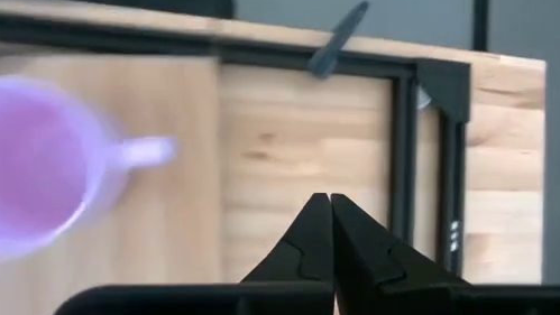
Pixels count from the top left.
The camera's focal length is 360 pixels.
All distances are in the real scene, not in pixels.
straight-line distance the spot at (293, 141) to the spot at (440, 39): 49.5 inches
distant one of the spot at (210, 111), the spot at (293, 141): The spot at (293, 141)
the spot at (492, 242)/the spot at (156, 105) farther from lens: The spot at (492, 242)
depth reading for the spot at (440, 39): 53.4 inches
